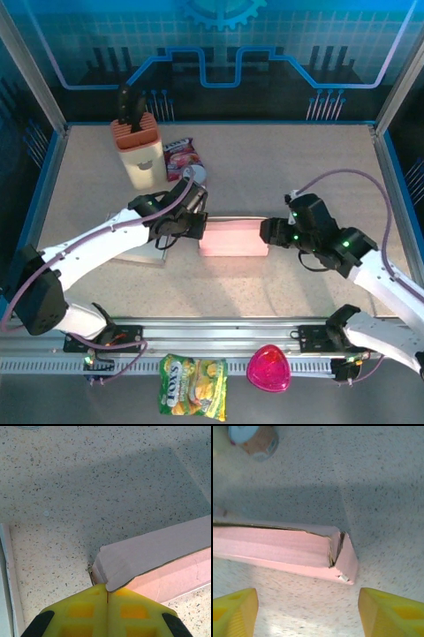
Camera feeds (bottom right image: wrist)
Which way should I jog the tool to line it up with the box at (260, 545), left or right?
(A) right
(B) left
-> B
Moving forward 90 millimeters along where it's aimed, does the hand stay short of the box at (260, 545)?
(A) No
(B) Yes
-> A
